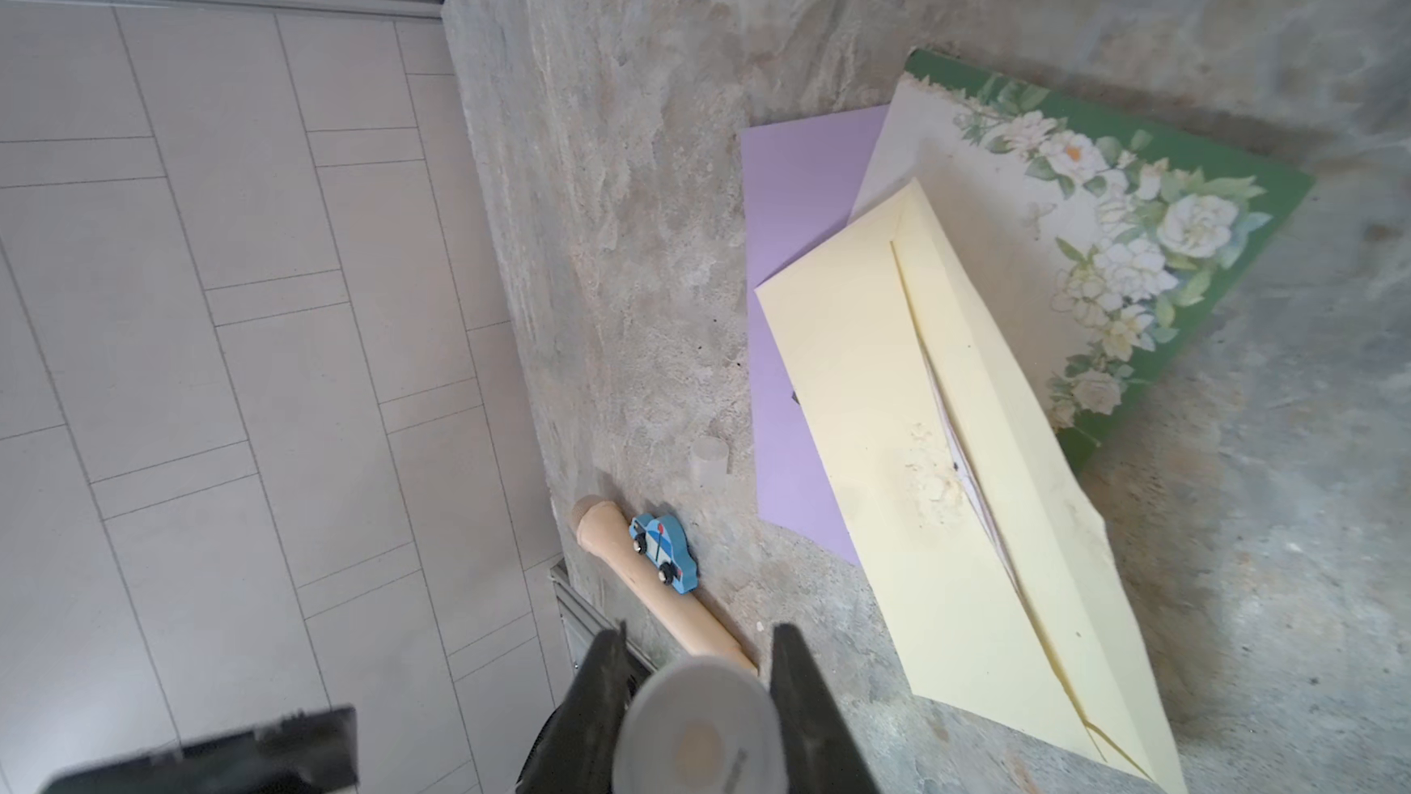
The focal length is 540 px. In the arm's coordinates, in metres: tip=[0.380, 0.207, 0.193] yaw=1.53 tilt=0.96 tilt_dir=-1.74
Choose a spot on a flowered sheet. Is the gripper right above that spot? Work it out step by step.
Flowered sheet: pixel (1112, 223)
Spot straight below the gripper: (1069, 403)
Offset right in the image ≈ -0.002 m
Offset up in the image ≈ 0.055 m
Image right, in the arm's axes = (cos(yaw), sin(yaw)) = (cos(1.53), sin(1.53)) = (0.041, 0.999)
Image up, in the arm's axes = (-sin(yaw), cos(yaw)) = (-0.999, 0.041)
Move = offset right · image right + offset up · image up = -0.002 · (0.041, 0.999) + 0.055 · (-0.999, 0.041) = (-0.055, 0.000) m
New position = tip + move = (0.380, 0.207) + (-0.055, 0.000) = (0.325, 0.207) m
Distance to move = √((-0.055)² + 0.000²) = 0.055 m
Lined up (within 0.02 m)? 0.055 ≥ 0.02, so no
